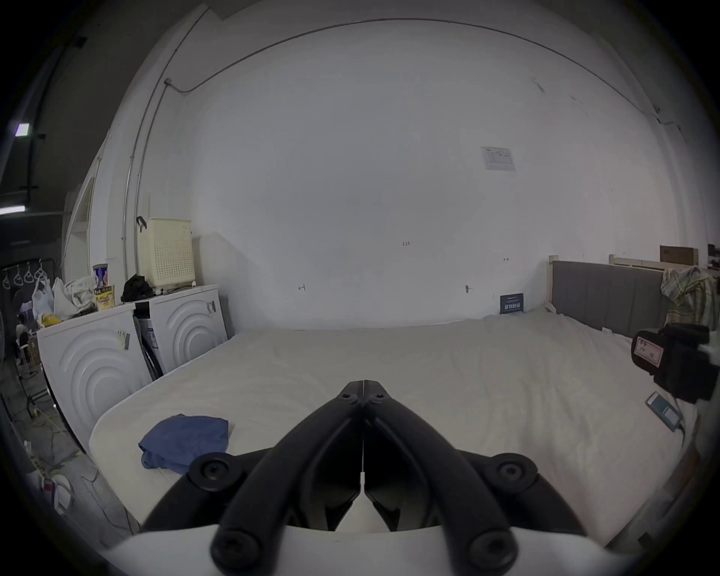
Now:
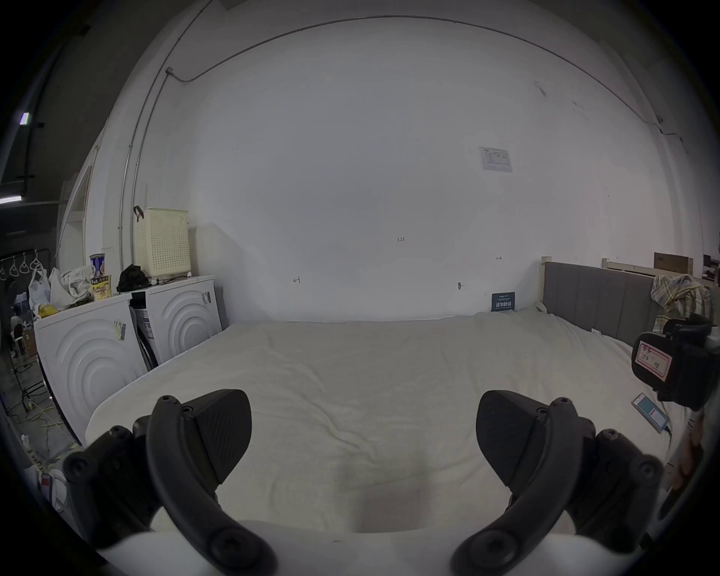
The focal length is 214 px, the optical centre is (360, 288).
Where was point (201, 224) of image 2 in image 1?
[205, 233]
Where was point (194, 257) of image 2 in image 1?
[198, 266]
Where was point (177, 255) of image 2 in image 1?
[181, 265]
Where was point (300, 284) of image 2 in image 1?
[305, 292]
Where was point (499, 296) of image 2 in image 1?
[507, 298]
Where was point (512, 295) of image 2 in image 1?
[520, 296]
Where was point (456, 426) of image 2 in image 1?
[468, 435]
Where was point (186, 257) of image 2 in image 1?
[190, 267]
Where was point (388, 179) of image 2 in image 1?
[391, 183]
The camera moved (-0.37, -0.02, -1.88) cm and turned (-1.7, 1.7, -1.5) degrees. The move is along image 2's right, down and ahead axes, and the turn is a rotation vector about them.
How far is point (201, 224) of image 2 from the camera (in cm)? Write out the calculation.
Match in image 1: (205, 233)
Lens distortion: too large to triangulate
Depth by eye ≈ 130.7 cm
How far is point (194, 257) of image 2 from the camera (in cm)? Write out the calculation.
Match in image 1: (198, 266)
Lens distortion: too large to triangulate
Depth by eye ≈ 135.9 cm
